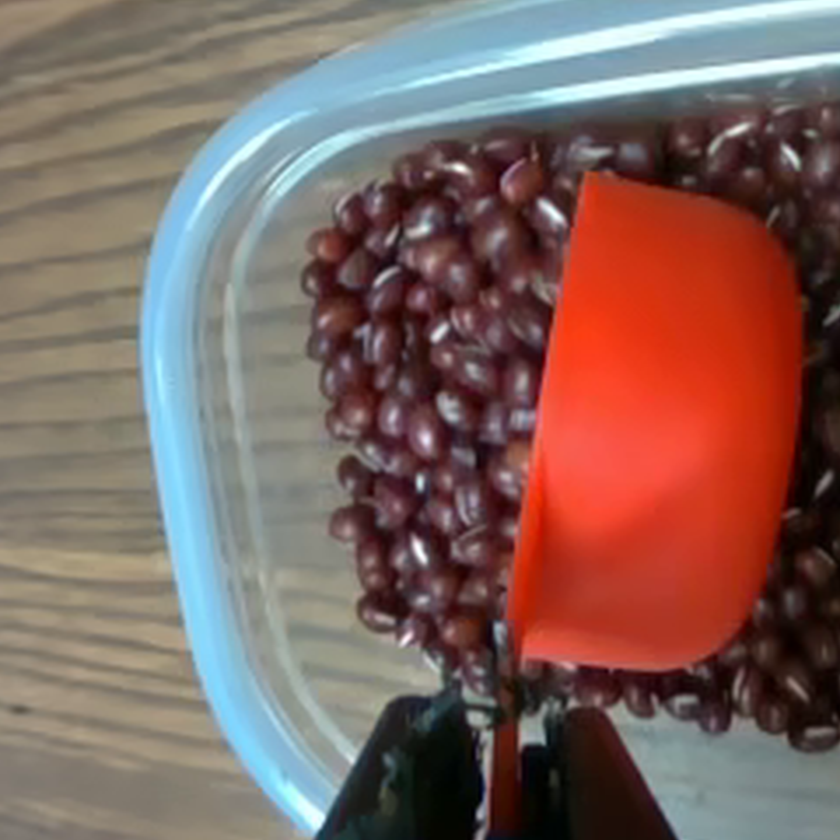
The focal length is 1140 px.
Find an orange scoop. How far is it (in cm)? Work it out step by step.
Location: (670, 372)
Edge pixels: (628, 666), (703, 196)
Size in the image = sqrt((703 - 628)^2 + (666 - 196)^2) = 476 px
Real size: about 5.7 cm
Depth = focal length * real size / size in the image = 1140 * 5.7 / 476 = 13.7 cm
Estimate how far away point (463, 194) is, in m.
0.163
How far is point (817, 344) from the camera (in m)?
0.160
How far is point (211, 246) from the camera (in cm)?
14.7
